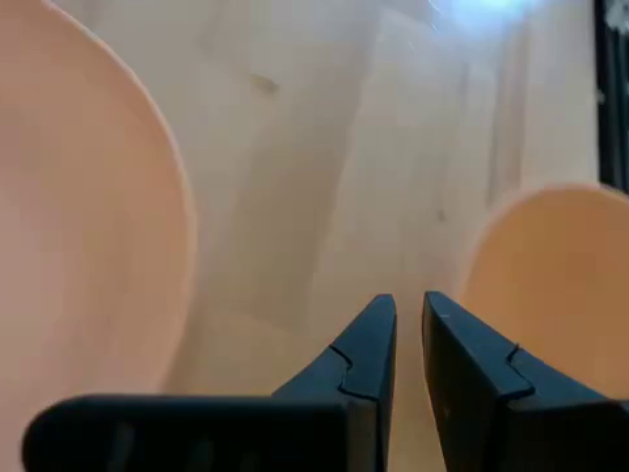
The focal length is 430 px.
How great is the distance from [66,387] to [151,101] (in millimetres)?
118

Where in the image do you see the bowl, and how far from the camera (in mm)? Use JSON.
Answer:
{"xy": [591, 302], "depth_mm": 210}

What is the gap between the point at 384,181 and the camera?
244 mm

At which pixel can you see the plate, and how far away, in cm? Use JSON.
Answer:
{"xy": [54, 236], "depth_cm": 18.3}

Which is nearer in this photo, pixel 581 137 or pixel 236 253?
pixel 236 253

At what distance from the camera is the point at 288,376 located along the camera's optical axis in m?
0.193

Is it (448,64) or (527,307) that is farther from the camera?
(448,64)

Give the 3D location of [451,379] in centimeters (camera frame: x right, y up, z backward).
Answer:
(2.4, -2.5, -7.2)

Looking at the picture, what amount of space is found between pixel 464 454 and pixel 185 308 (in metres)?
0.124

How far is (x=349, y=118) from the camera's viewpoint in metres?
0.253

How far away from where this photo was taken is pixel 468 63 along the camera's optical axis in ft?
0.987

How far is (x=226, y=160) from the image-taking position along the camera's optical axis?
0.222 m

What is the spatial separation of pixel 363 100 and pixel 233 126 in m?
0.083

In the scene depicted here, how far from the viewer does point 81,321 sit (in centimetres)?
17.1

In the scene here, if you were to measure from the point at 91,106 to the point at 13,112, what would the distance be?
1.18 inches

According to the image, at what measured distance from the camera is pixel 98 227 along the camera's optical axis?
0.610 ft

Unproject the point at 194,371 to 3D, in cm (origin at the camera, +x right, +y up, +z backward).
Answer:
(-5.0, -5.7, -18.4)

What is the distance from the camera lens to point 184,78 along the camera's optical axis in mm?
232

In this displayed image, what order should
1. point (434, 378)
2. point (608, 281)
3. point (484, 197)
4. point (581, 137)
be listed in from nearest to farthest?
1. point (434, 378)
2. point (608, 281)
3. point (484, 197)
4. point (581, 137)
